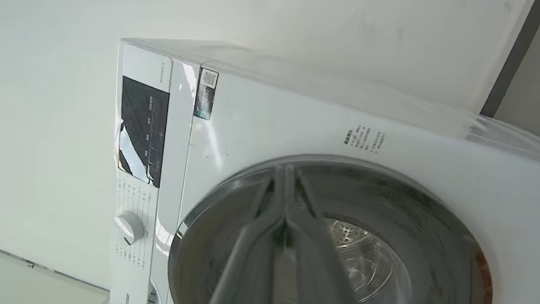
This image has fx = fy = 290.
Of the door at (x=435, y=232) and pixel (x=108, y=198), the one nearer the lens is the door at (x=435, y=232).
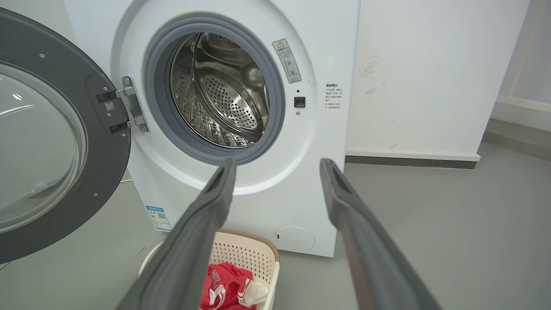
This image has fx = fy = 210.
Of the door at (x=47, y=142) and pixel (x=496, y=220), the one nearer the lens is the door at (x=47, y=142).
